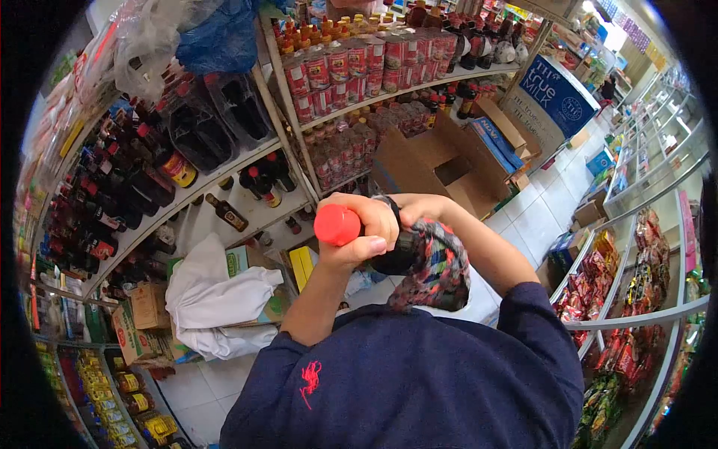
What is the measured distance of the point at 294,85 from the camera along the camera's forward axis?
1.398ft

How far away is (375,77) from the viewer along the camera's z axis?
0.52 metres

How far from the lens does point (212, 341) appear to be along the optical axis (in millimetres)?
508

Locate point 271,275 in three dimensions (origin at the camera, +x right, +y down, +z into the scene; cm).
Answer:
(-29.4, 15.3, 66.4)

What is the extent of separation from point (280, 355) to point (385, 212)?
0.23 metres

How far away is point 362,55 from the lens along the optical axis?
439 millimetres

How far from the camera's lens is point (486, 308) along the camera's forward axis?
34.4 cm

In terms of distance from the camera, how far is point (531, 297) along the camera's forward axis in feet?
0.83

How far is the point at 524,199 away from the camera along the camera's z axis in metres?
1.42

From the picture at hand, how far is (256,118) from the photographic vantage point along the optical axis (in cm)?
46.9

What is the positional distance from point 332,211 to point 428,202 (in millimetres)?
132

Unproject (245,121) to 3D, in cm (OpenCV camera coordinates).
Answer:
(-29.4, -25.7, 46.4)

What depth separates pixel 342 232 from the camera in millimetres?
166

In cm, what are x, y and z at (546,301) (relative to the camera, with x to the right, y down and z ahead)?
(26.0, 10.8, 24.3)

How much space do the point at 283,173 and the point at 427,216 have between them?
72.9 centimetres

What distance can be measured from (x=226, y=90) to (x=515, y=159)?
100.2 cm

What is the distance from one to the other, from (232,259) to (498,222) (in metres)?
1.54
